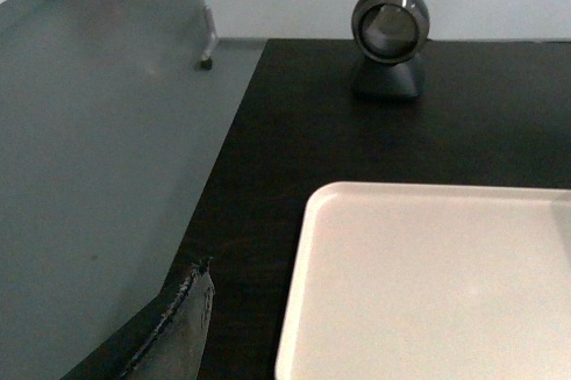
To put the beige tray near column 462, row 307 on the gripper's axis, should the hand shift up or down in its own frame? down
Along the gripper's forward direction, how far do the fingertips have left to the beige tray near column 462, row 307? about 0.191 metres
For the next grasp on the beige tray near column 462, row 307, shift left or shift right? right
